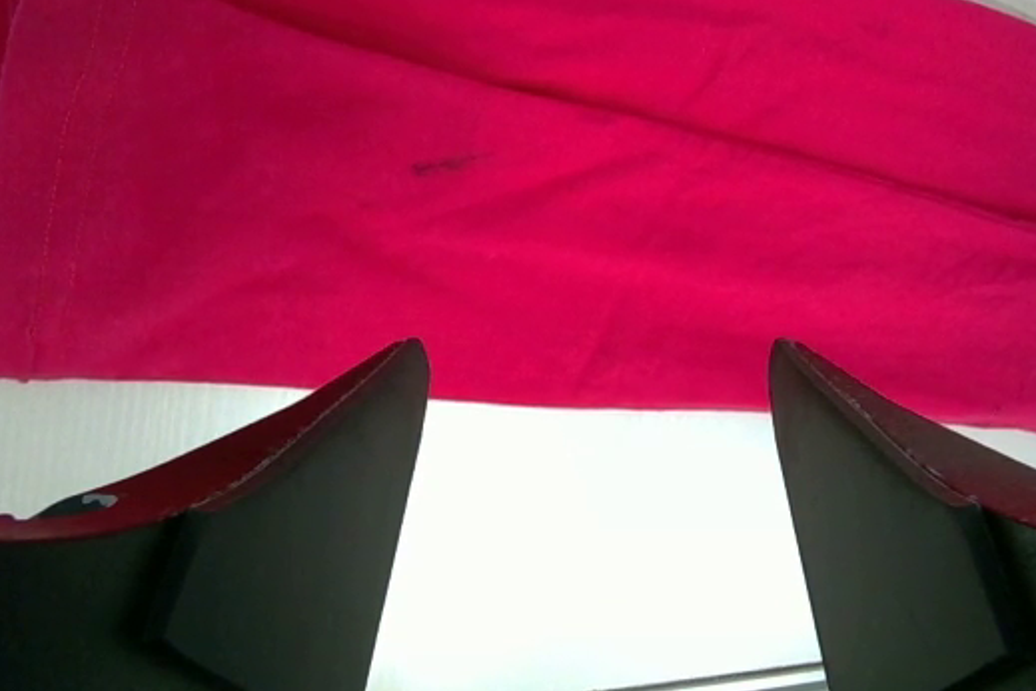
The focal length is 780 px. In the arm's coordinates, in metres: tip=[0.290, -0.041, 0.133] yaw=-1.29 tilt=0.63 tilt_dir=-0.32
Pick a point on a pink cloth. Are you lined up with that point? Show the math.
Pink cloth: pixel (380, 60)
Spot straight below the gripper: (443, 195)
Gap right in the picture ≈ -0.016 m
Gap up in the picture ≈ 0.042 m
Picture right, in the arm's axes = (cos(yaw), sin(yaw)) = (cos(-1.29), sin(-1.29)) = (0.277, -0.961)
Picture up, in the arm's axes = (-sin(yaw), cos(yaw)) = (0.961, 0.277)
Move = gap right × picture right + gap up × picture up = -0.016 × (0.277, -0.961) + 0.042 × (0.961, 0.277) = (0.036, 0.027) m
New position = tip + move = (0.290, -0.041) + (0.036, 0.027) = (0.326, -0.014) m
Length of the move = √(0.036² + 0.027²) = 0.045 m
Lined up (within 0.02 m)? 0.045 ≥ 0.02, so no
